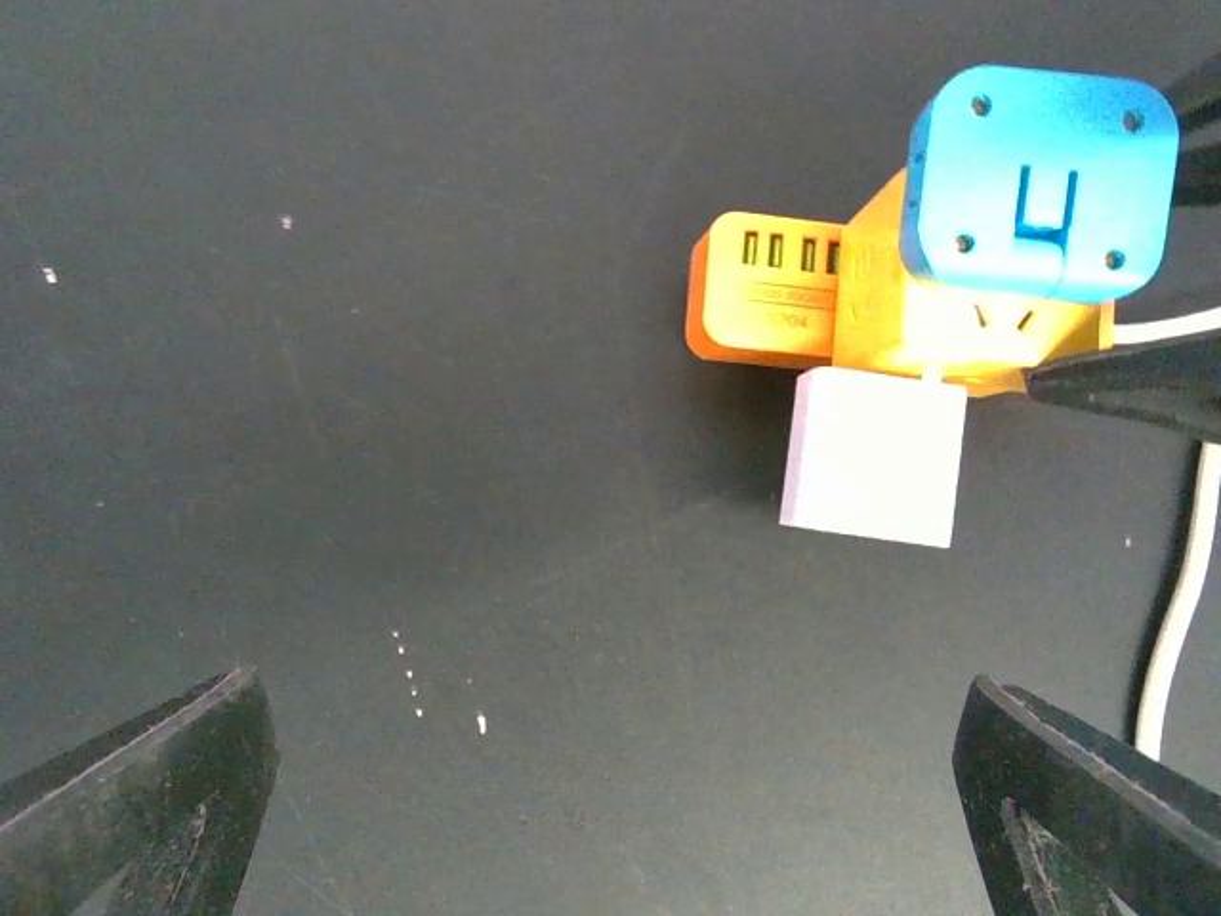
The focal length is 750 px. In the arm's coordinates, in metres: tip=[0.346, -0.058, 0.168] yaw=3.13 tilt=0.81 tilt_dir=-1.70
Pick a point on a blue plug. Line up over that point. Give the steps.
Blue plug: at (1040, 170)
Going straight down, the gripper lands at: (561, 736)
Error right in the picture: about 0.114 m
Error up in the picture: about 0.137 m
Picture right, in the arm's axes = (cos(yaw), sin(yaw)) = (cos(3.13), sin(3.13)) = (-1.000, 0.012)
Picture up, in the arm's axes = (-sin(yaw), cos(yaw)) = (-0.012, -1.000)
Move = error right * picture right + error up * picture up = 0.114 * (-1.000, 0.012) + 0.137 * (-0.012, -1.000) = (-0.116, -0.136) m
Goal = tip + move = (0.346, -0.058) + (-0.116, -0.136) = (0.230, -0.194) m
Distance to move = sqrt((-0.116)^2 + (-0.136)^2) = 0.179 m
Lined up to begin with (within 0.02 m)? 0.179 >= 0.02, so no
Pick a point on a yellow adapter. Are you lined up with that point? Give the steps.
Yellow adapter: at (760, 294)
Going straight down, the gripper lands at: (561, 736)
Error right in the picture: about 0.062 m
Error up in the picture: about 0.143 m
Picture right, in the arm's axes = (cos(yaw), sin(yaw)) = (cos(3.13), sin(3.13)) = (-1.000, 0.012)
Picture up, in the arm's axes = (-sin(yaw), cos(yaw)) = (-0.012, -1.000)
Move = error right * picture right + error up * picture up = 0.062 * (-1.000, 0.012) + 0.143 * (-0.012, -1.000) = (-0.064, -0.142) m
Goal = tip + move = (0.346, -0.058) + (-0.064, -0.142) = (0.282, -0.200) m
Distance to move = sqrt((-0.064)^2 + (-0.142)^2) = 0.156 m
Lined up (within 0.02 m)? 0.156 >= 0.02, so no
